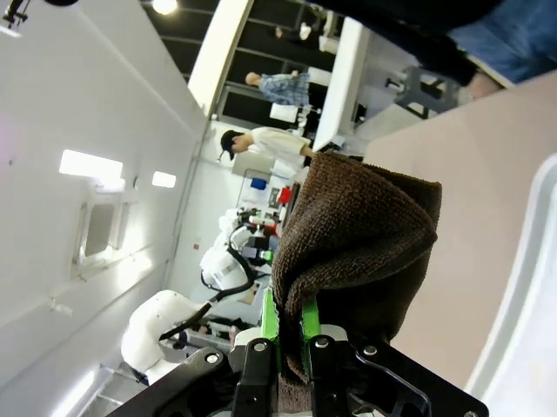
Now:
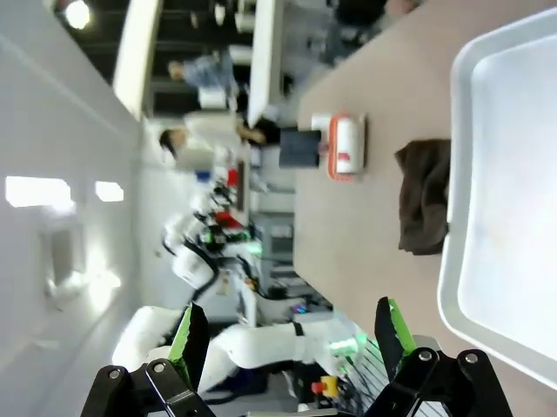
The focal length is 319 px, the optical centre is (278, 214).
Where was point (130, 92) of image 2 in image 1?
[203, 88]
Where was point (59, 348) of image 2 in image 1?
[72, 315]
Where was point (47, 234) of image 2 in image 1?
[89, 205]
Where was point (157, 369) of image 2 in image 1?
on the gripper
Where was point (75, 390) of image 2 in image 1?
[76, 357]
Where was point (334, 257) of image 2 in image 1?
hidden
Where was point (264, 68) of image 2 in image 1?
[339, 97]
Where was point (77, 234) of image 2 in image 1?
[119, 212]
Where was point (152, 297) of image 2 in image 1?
[179, 285]
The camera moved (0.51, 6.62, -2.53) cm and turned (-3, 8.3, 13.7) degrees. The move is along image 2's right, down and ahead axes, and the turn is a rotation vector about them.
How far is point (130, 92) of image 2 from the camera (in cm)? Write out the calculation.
In image 1: (203, 88)
Lens distortion: too large to triangulate
Depth by eye ≈ 426.0 cm
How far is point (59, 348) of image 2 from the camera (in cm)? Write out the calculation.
In image 1: (72, 315)
Lens distortion: too large to triangulate
Depth by eye ≈ 214.9 cm
